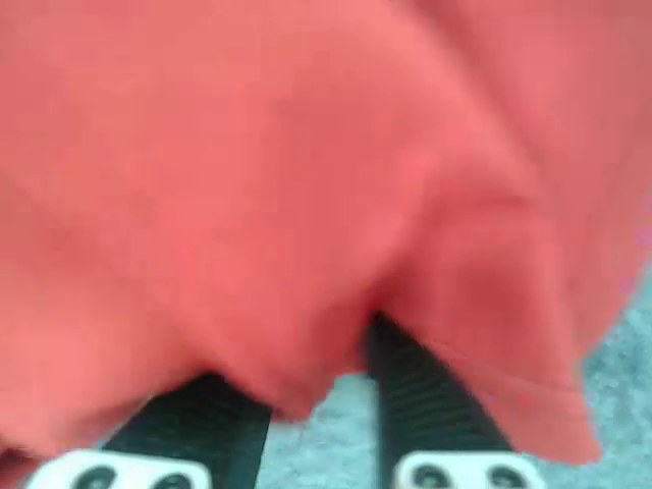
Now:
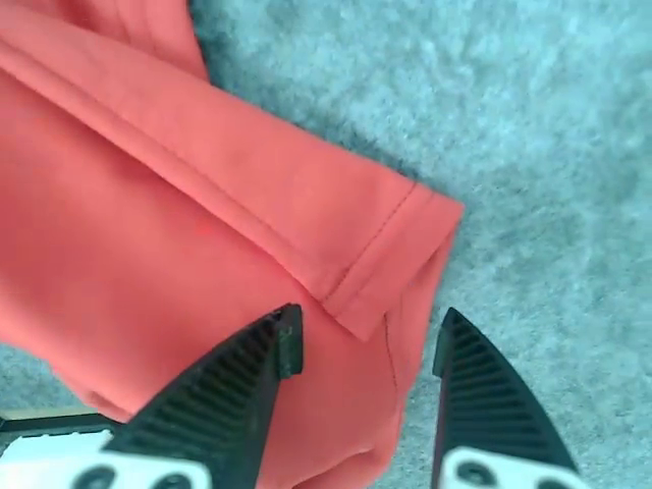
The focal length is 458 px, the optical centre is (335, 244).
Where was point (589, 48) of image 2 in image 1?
out of view
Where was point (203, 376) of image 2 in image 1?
on the gripper
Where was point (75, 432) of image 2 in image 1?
out of view
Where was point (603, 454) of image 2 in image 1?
out of view
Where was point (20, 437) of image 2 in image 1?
out of view
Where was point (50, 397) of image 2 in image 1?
out of view
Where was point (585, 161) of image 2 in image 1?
out of view
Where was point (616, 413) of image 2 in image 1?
out of view
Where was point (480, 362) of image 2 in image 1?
on the gripper
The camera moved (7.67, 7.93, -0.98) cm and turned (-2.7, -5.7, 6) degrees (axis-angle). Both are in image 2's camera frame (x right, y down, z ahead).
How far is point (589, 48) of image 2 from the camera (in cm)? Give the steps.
Same point in image 1: out of view, so can't triangulate
Estimated depth ~ 12.7 cm
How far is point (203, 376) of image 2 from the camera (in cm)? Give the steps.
Same point in image 1: it moves with the camera, so can't triangulate
Estimated depth ~ 9.8 cm
